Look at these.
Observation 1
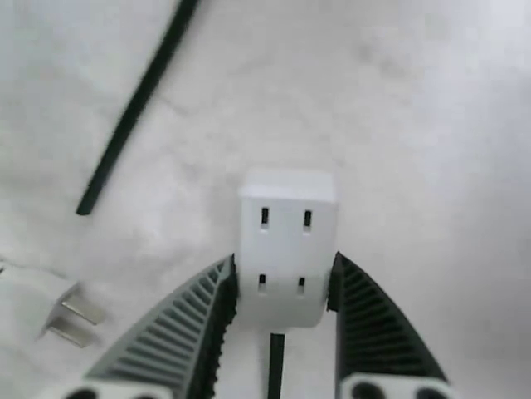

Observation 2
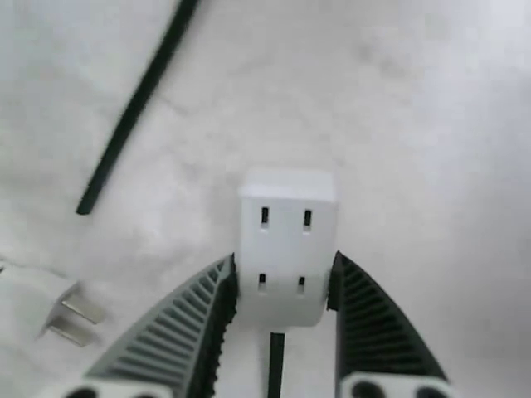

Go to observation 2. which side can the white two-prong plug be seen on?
Left
